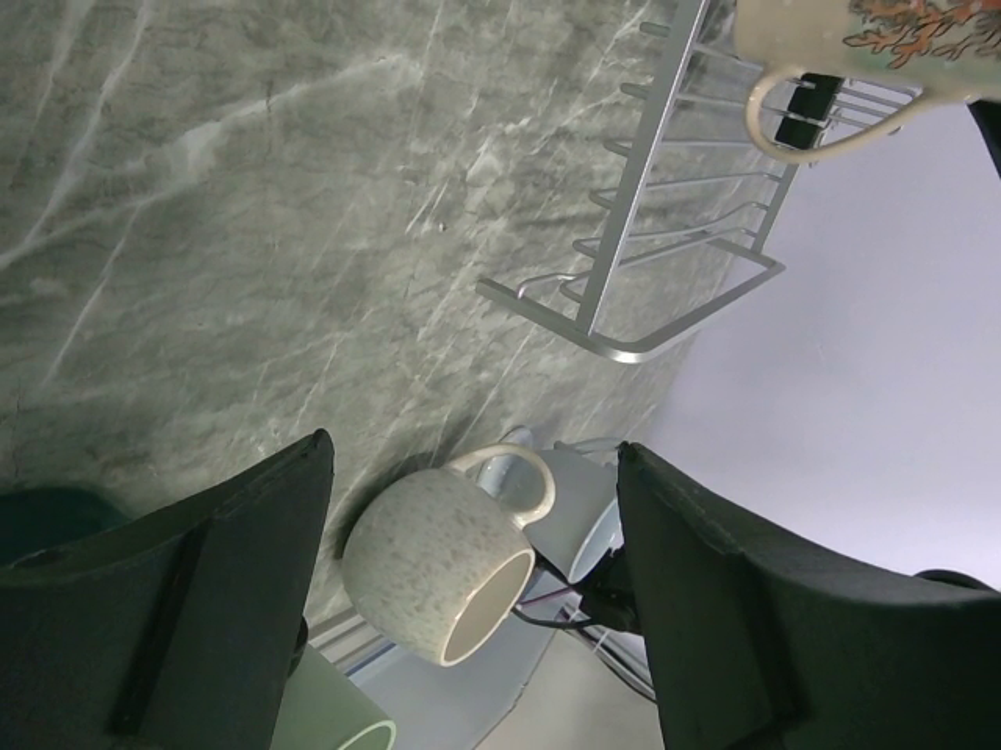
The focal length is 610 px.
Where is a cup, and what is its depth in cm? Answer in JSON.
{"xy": [440, 561], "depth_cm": 30.6}
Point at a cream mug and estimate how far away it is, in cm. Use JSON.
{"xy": [936, 46], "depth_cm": 27.5}
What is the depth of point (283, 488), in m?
0.116
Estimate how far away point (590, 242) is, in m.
0.407
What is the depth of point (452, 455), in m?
0.405
